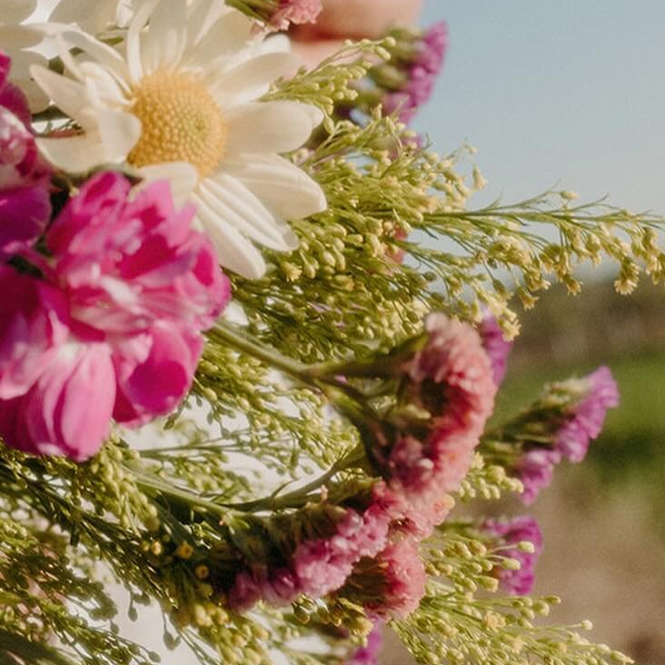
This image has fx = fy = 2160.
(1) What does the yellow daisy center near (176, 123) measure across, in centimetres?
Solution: approximately 1.9 cm
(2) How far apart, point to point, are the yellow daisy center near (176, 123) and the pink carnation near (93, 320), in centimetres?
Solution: approximately 5.0 cm
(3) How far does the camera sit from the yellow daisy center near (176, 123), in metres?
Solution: approximately 0.405 m
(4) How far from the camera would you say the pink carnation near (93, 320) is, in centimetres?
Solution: approximately 37.1 cm
